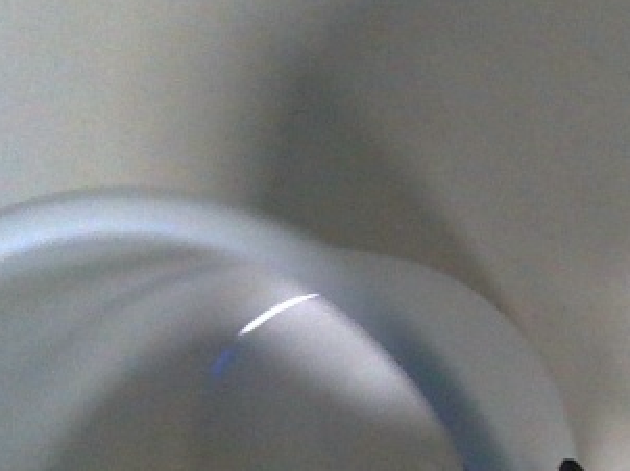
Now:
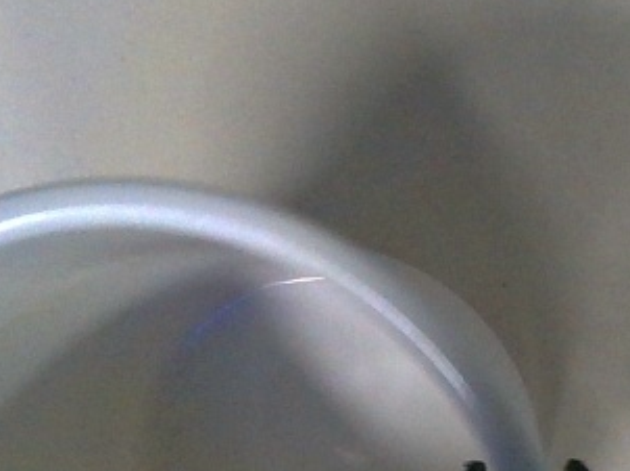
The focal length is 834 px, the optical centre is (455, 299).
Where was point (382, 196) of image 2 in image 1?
[525, 202]
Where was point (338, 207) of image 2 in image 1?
[487, 229]
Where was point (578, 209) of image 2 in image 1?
out of view
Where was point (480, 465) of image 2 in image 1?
on the gripper
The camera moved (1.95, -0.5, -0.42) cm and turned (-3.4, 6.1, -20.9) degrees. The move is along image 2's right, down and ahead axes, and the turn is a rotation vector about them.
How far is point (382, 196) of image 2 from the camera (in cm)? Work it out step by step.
Same point in image 1: (525, 202)
Lens distortion: small
With the camera's turn undone = (525, 202) rotated by (3.4, -6.1, 20.9) degrees = (477, 169)
Parallax in x = 477 - 382 = 95 px
Pixels from centre = 477 - 455 = 22 px
Depth = (focal length · move right - pixels from centre · move ahead) / parallax = (834 · 1.95 - 22 · (-0.42)) / 95 = (1626.3 - (-9.24)) / 95 = 1635.54 / 95 = 17.2 cm
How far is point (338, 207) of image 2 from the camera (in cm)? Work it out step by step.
Same point in image 1: (487, 229)
Lens distortion: small
With the camera's turn undone = (487, 229) rotated by (3.4, -6.1, 20.9) degrees = (432, 180)
Parallax in x = 432 - 338 = 94 px
Pixels from centre = 432 - 455 = -23 px
Depth = (focal length · move right - pixels from centre · move ahead) / parallax = (834 · 1.95 - (-23) · (-0.42)) / 94 = (1626.3 - 9.66) / 94 = 1616.64 / 94 = 17.2 cm
